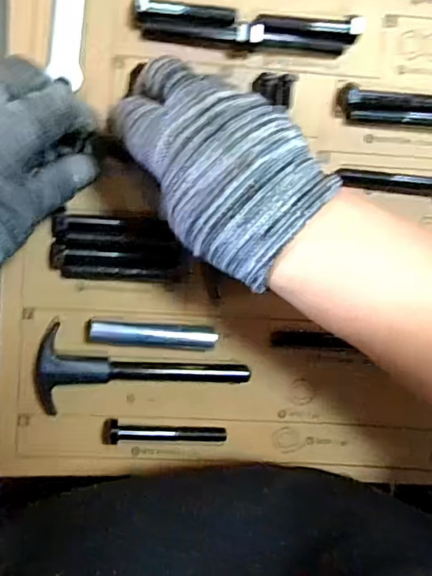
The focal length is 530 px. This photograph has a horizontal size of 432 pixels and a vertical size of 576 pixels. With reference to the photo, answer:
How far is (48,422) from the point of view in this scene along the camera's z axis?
1.077 feet

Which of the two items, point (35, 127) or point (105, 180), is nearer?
point (35, 127)

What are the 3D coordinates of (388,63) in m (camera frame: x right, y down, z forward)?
(0.104, -0.140, 0.343)

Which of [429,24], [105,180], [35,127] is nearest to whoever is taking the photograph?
[35,127]

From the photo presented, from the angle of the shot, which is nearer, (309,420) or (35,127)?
(35,127)

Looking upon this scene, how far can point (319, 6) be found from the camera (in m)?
0.332

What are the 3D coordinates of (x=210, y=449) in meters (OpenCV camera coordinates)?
(-0.006, 0.103, 0.349)

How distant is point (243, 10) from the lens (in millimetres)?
320

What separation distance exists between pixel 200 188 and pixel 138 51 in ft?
0.415

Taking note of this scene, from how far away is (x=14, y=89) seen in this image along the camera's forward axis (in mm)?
244

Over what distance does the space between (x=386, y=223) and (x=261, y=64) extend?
0.136 meters

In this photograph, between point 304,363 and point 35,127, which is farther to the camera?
point 304,363

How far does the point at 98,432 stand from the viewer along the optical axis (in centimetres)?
33.7

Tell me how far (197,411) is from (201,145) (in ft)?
0.603

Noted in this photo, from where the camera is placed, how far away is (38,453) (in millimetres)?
328

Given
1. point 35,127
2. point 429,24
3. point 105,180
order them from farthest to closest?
point 429,24
point 105,180
point 35,127

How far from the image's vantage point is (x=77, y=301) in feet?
1.061

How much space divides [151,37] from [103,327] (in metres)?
0.177

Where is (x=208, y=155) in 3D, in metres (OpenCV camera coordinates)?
(-0.005, -0.059, 0.235)

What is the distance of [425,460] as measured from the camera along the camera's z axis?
37.9cm

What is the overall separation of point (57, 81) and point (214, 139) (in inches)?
4.76

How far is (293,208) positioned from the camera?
0.245 m

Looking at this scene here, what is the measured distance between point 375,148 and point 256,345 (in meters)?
0.146
